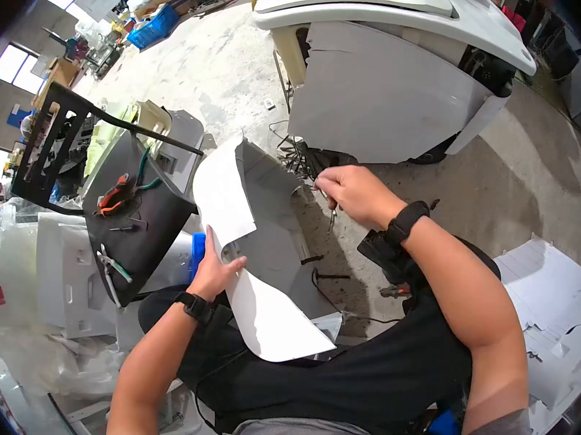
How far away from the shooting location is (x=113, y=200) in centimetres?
53.5

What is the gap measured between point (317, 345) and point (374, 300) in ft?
1.47

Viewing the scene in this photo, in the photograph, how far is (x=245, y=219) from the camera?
442mm

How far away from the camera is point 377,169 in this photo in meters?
0.76

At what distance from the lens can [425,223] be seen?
0.23 meters

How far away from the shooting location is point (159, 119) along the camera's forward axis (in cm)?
80.5

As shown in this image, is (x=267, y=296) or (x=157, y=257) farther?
(x=157, y=257)

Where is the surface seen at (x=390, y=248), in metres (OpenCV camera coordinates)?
(0.123, 0.037, 0.254)

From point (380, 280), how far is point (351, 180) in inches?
22.25

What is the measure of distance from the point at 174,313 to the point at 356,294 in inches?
23.93

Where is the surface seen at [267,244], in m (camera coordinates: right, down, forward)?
(-0.063, 0.074, 0.620)

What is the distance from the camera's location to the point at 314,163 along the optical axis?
0.79 meters

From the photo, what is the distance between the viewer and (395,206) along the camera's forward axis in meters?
0.26

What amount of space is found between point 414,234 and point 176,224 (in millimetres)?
460

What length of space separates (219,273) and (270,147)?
66.5cm

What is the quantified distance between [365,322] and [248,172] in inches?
24.97

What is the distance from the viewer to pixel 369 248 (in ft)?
0.91

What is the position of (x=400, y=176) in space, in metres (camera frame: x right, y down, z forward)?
(0.407, -0.158, 0.752)

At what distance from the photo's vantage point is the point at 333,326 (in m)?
0.48
